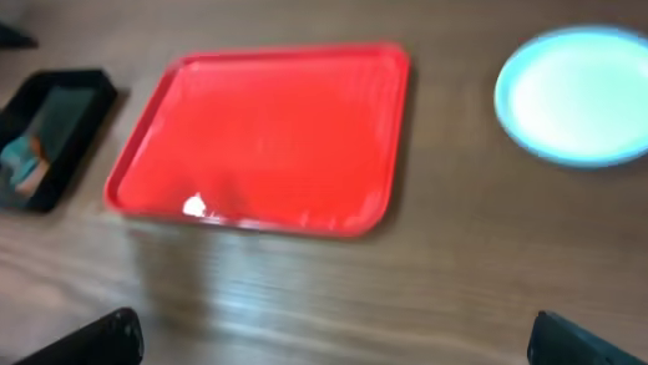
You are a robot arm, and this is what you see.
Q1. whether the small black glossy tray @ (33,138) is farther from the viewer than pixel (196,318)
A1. yes

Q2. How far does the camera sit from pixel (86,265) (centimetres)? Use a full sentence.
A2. The distance from the camera to pixel (86,265) is 54.0cm.

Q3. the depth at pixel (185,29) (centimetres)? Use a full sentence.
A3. In camera coordinates, pixel (185,29) has a depth of 75.0cm.

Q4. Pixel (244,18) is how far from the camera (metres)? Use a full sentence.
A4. Seen from the camera, pixel (244,18) lies at a depth of 0.721m.

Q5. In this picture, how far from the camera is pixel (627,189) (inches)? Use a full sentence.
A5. The camera is separated from pixel (627,189) by 16.1in.

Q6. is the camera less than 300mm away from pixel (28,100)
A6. no

